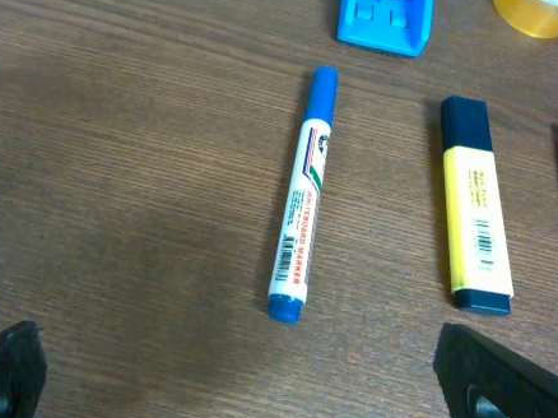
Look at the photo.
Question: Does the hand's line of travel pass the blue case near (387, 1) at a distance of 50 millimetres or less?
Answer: no

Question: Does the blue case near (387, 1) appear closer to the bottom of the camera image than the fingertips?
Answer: no

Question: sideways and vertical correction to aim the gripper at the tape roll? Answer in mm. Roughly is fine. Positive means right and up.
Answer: (195, 74)

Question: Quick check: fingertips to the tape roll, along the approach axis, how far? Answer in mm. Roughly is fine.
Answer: 229

